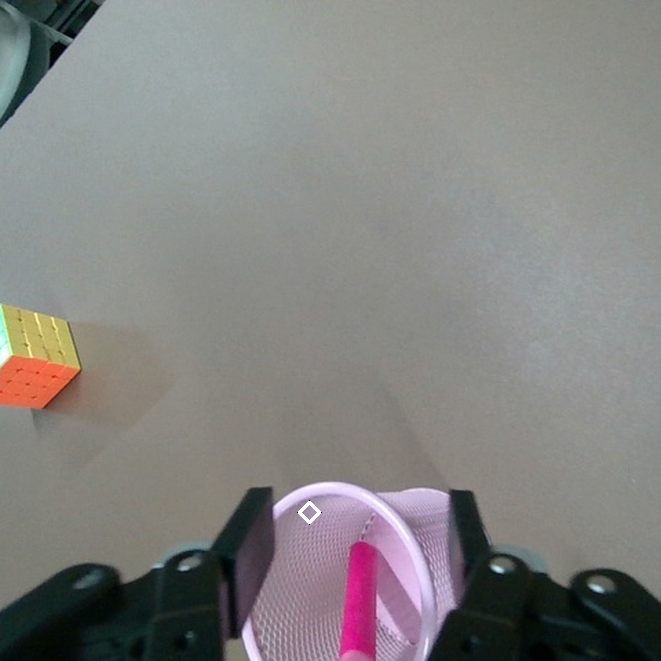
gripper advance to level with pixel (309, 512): 7.5cm
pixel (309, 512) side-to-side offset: left: 2.7cm
